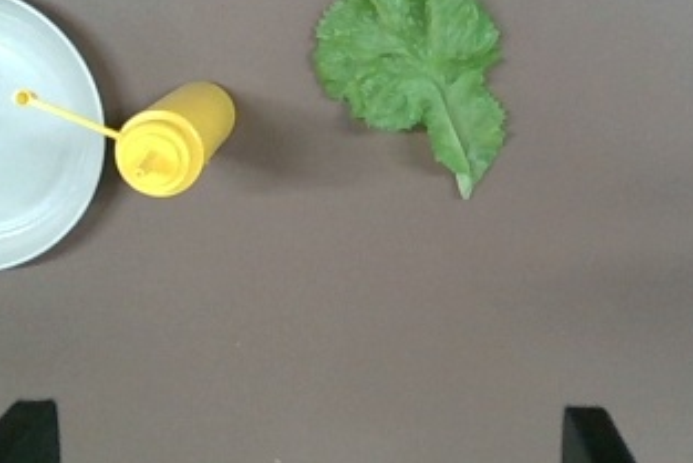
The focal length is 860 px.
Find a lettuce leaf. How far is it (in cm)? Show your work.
Position in the image: (415, 63)
Edges: (334, 0), (505, 123)
Size in pixels = √((505 − 334)² + (123 − 0)²) = 211 px
Real size ≈ 14.3 cm
Depth = focal length × real size ÷ size in pixels = 860 × 14.3 ÷ 211 = 58.3 cm
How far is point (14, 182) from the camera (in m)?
0.595
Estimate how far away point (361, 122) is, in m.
0.597
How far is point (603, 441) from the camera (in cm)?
13.2
